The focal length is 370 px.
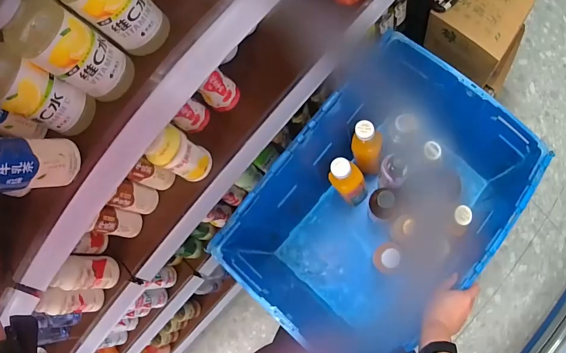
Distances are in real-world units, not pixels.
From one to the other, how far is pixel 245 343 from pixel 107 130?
4.023ft

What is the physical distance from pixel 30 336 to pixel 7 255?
182 mm

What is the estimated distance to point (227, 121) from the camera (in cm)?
79.0

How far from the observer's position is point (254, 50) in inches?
29.29

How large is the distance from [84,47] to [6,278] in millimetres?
349

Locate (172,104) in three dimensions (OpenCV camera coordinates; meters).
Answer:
(-0.128, -0.087, 0.415)

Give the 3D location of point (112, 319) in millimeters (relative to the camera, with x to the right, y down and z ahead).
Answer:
(-367, 311, 697)

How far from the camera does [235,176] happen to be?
2.375 ft

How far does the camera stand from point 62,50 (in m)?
0.301

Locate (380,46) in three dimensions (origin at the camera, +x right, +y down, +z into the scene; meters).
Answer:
(0.212, -0.275, 0.730)

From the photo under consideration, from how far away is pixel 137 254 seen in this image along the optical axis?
2.333ft

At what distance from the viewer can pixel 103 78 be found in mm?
363

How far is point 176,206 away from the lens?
2.326ft

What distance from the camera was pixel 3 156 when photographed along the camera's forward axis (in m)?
0.276

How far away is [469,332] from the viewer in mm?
1173
